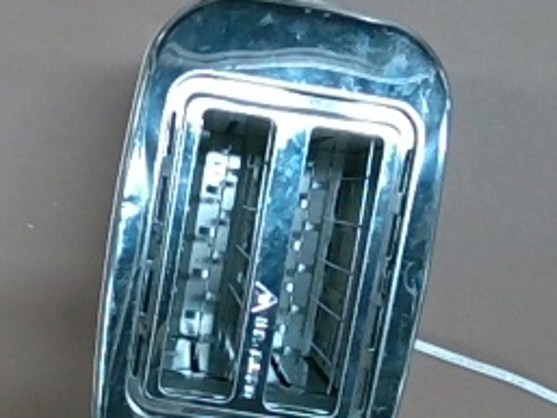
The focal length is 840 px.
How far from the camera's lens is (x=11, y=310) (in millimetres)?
563

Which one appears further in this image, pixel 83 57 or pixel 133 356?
pixel 83 57

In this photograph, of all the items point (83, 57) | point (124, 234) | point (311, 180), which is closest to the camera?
point (124, 234)

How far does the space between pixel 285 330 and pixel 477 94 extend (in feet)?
0.73

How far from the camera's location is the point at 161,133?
397 millimetres

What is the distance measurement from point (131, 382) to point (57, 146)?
22.5 cm

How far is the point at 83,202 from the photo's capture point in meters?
0.57

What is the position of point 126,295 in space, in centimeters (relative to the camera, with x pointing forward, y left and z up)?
(39.6, 7.3, -4.2)

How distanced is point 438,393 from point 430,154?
0.24m

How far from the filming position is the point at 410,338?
1.367ft

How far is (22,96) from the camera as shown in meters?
0.56

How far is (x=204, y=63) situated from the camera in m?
0.40

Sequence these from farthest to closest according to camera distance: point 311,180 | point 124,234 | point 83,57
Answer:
point 83,57
point 311,180
point 124,234

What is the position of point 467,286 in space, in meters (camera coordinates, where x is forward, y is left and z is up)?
(0.597, -0.130, -0.055)

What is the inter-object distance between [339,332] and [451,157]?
0.672 ft

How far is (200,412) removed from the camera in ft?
1.31

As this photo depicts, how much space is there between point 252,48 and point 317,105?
4.0 cm

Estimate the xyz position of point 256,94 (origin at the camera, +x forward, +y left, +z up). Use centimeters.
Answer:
(39.9, 1.1, 5.3)

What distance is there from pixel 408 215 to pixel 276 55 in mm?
99

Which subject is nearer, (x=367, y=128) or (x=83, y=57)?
(x=367, y=128)

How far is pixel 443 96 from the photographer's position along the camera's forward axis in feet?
1.35

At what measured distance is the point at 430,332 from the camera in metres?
0.59
